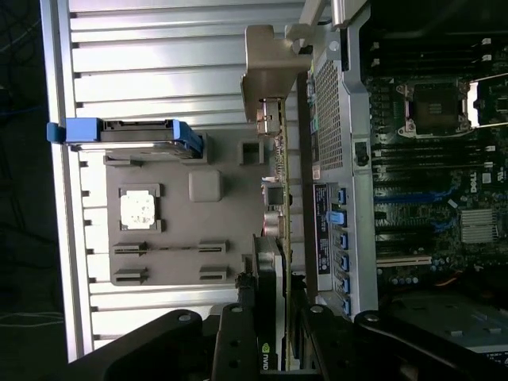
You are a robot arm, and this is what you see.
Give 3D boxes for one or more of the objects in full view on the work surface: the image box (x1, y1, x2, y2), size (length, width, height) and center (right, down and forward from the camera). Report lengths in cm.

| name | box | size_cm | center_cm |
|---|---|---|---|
| silver computer case | [314, 7, 378, 318] | [30.7, 3.5, 15.7] | [8.5, -1.4, 33.6] |

